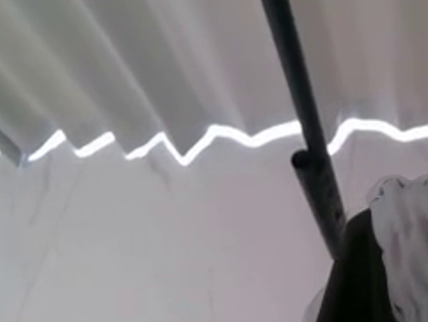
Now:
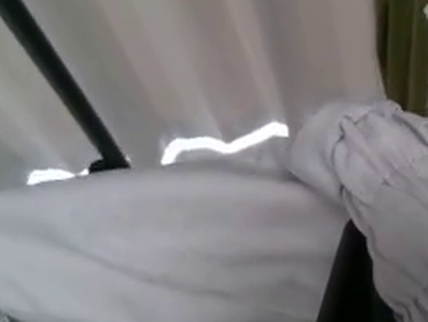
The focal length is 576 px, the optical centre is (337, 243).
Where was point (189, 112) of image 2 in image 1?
[372, 94]
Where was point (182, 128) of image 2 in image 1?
[360, 108]
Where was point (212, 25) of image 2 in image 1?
[421, 13]
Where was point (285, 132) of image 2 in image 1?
out of view
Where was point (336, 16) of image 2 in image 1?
out of view
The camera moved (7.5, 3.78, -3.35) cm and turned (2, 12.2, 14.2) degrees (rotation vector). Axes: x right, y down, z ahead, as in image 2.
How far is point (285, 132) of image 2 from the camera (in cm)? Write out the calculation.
Same point in image 1: out of view, so can't triangulate
Depth by eye ≈ 152.2 cm
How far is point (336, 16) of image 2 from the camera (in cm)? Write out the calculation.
Same point in image 1: out of view, so can't triangulate
Depth by eye ≈ 124.7 cm
